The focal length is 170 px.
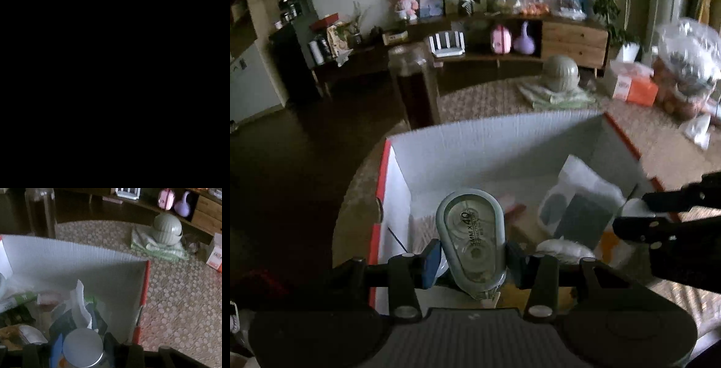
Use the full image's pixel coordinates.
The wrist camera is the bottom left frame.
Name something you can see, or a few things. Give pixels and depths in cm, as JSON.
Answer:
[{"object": "heaped packets", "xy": [73, 309], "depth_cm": 20.4}]

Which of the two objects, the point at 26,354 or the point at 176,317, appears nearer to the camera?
the point at 26,354

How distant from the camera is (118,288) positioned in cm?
30.5

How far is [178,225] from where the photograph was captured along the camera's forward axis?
439mm

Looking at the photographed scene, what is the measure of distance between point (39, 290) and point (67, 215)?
146.6cm

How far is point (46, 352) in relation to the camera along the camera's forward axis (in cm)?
8.5

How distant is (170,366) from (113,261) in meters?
0.21

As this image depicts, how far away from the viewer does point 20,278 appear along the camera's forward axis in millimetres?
339

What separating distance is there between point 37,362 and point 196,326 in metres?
0.33

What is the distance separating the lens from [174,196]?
1459mm

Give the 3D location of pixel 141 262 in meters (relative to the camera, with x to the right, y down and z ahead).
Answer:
(0.046, -0.024, 0.256)

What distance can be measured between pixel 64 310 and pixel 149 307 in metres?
0.18

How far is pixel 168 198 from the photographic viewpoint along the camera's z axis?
4.694 feet

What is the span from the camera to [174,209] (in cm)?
152.1

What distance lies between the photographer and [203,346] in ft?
0.92

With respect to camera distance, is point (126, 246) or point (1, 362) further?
point (126, 246)

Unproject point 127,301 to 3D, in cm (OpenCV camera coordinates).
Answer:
(3.1, 4.3, 32.0)

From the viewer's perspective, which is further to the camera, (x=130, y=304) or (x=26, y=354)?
(x=130, y=304)
